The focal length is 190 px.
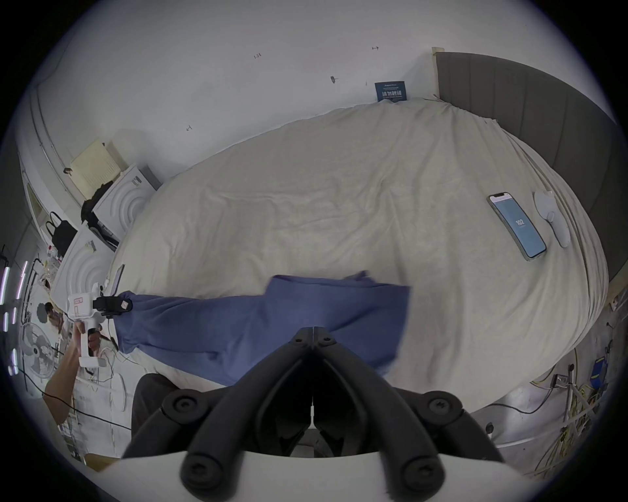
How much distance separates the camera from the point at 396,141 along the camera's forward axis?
1.348 feet

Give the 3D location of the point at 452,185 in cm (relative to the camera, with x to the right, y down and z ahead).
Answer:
(26.9, -12.9, 27.9)

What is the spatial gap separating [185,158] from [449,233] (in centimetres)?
161.7

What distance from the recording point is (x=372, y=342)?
186mm

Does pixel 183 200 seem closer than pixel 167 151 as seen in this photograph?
Yes

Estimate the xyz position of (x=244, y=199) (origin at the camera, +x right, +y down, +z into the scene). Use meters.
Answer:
(-0.177, -0.132, 0.443)

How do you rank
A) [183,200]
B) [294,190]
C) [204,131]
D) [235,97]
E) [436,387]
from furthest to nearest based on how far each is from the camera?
[204,131] → [235,97] → [183,200] → [294,190] → [436,387]

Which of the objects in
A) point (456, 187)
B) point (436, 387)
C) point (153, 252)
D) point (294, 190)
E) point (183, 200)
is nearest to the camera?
point (436, 387)

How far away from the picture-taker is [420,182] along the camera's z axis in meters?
0.308

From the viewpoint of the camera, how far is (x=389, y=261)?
0.245 metres

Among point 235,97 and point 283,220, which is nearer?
point 283,220

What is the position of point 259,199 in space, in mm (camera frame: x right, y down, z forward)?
(-130, -124, 420)

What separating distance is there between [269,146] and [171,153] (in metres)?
1.071

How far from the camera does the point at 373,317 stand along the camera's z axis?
19.9 cm

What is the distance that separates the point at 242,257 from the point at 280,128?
2.606 feet

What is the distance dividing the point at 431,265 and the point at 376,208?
13.6 centimetres

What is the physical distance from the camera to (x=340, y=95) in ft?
2.574

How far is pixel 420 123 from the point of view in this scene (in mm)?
445

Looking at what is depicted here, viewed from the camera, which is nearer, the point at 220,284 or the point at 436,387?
the point at 436,387

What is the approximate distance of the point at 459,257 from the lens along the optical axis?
21.1 cm

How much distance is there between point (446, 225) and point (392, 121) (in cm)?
48.6

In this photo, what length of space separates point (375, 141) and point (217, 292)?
53.2 cm

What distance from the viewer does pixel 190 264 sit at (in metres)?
0.371
